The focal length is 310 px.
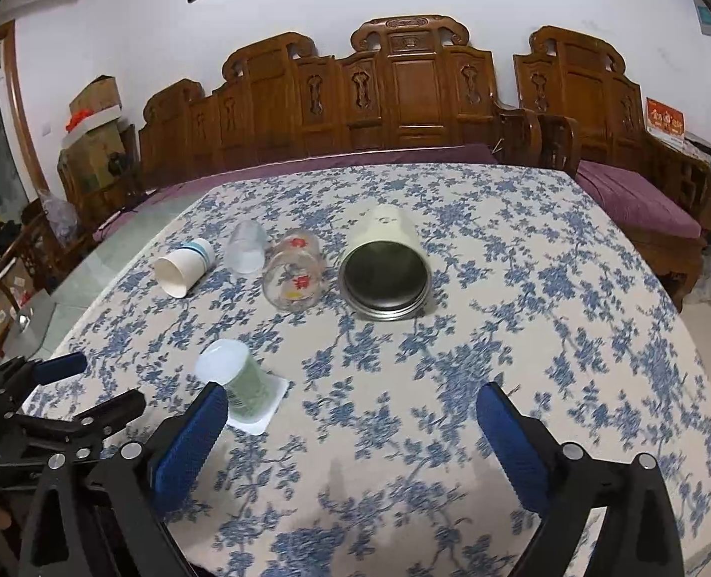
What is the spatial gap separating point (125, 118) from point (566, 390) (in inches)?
102.97

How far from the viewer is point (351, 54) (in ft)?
3.690

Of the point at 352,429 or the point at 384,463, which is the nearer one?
the point at 384,463

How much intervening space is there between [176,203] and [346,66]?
96.3 cm

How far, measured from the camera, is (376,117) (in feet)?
4.014

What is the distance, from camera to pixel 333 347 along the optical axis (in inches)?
11.75

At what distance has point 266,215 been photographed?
1.897 ft

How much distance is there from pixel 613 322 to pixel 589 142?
1283 mm

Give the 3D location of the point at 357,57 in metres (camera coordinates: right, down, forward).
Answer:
(0.012, -1.051, 1.108)

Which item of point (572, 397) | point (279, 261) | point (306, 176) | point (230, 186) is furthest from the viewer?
point (230, 186)

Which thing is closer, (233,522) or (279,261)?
(233,522)

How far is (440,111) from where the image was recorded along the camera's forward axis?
3.739 feet

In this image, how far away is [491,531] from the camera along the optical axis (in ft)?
0.470

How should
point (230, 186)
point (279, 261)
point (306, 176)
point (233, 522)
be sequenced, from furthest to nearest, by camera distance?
point (230, 186) > point (306, 176) > point (279, 261) > point (233, 522)

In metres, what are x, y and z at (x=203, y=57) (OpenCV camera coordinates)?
(-0.852, -1.326, 1.212)

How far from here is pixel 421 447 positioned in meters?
0.206

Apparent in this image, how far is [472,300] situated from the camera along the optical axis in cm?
31.9

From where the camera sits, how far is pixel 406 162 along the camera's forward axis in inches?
42.28

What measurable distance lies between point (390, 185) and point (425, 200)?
103mm

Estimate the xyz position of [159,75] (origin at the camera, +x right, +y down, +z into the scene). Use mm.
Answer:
(-1225, -1368, 1293)

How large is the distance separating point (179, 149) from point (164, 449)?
6.548 ft

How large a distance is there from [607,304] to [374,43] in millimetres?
1391

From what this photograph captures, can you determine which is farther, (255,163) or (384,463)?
(255,163)
